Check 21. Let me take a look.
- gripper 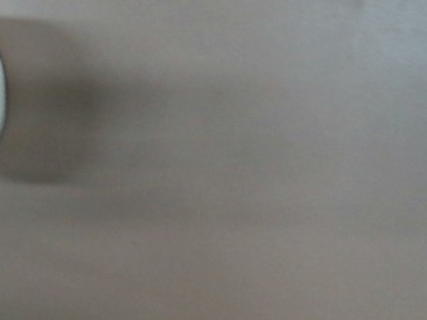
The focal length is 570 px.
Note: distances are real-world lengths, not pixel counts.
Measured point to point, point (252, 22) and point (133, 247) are 213 mm apart.
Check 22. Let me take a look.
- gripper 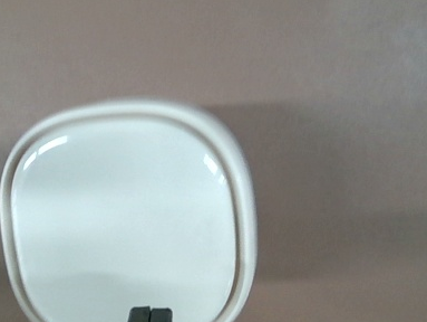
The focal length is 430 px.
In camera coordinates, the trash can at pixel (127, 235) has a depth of 206 mm.
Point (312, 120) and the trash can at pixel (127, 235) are 181 mm apart.
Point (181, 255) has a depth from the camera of 207 mm.
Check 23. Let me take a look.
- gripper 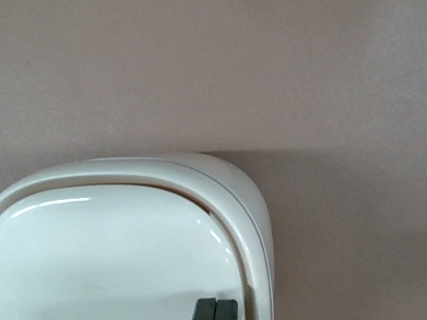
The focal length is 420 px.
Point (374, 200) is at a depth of 281 mm.
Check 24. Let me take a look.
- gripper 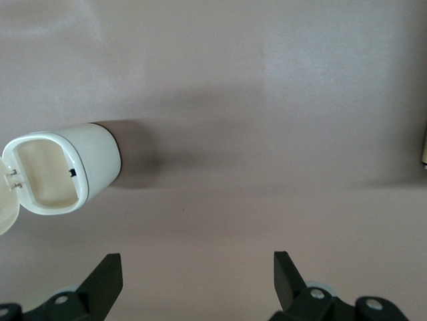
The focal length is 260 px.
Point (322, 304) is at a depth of 89 mm.
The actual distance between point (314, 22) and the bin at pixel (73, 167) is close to 426 mm.
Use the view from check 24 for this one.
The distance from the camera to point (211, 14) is 409 mm.
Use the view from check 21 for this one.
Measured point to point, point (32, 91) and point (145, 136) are 103 mm apart.
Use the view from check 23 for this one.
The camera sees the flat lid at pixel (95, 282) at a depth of 171 mm.
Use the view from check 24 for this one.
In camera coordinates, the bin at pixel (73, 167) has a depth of 381 mm.
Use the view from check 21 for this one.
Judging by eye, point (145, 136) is 466 mm from the camera.
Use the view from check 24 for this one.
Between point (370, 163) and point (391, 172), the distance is 39 mm.
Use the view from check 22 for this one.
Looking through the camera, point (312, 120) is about 329 mm away.
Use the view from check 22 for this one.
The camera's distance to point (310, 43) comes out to 322 mm.
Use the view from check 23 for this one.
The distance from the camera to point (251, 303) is 167 mm.
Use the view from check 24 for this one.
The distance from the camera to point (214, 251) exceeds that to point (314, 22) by 152 mm.
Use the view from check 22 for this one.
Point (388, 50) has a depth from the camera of 319 mm.
